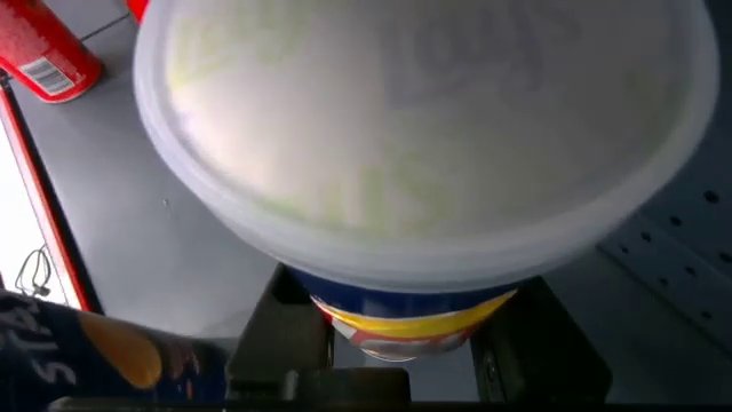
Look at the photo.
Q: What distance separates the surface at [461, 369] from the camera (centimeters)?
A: 22 centimeters
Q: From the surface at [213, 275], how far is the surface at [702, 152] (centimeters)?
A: 28 centimeters
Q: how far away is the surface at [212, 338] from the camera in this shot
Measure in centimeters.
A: 24 centimeters
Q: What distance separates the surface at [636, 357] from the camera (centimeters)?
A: 21 centimeters
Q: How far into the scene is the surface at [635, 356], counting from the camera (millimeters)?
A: 213 millimeters
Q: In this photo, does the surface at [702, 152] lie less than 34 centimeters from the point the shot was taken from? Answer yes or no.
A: yes
